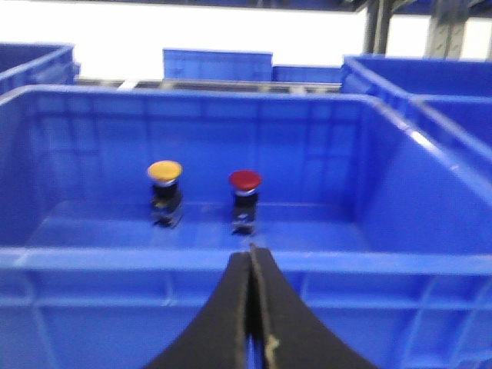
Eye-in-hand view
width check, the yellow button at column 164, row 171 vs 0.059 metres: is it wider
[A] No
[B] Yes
[A]
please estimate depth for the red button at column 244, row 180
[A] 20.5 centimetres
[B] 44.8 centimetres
[B]
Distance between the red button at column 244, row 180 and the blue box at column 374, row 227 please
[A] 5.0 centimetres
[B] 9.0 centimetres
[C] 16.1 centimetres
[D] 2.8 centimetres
[C]
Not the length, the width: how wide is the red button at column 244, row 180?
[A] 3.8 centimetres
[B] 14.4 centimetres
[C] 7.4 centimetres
[A]
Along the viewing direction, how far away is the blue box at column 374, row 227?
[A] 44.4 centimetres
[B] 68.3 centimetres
[A]
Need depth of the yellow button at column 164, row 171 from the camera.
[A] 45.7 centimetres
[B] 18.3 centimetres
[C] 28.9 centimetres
[A]
